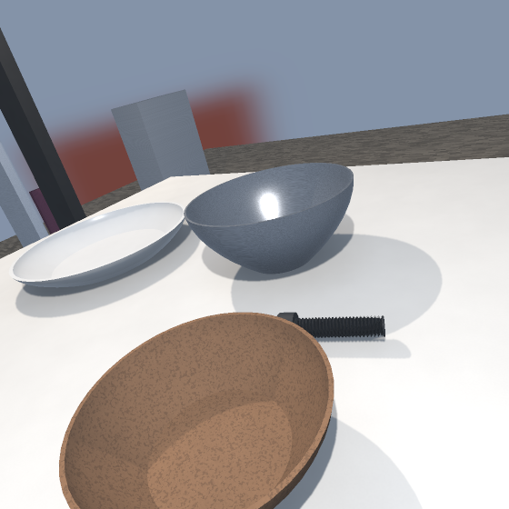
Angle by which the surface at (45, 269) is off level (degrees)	32
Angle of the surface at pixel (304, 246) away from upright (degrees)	35
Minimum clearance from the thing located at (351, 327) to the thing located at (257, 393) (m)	0.021
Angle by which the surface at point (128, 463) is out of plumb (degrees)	40
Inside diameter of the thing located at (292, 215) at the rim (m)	0.132
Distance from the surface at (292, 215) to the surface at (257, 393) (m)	0.109
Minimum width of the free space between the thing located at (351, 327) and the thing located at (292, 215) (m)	0.049
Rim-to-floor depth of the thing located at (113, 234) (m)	0.024
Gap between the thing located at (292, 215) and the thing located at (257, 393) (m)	0.064
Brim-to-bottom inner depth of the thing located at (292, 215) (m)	0.057
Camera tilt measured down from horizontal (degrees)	25
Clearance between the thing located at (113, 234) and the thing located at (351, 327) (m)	0.175
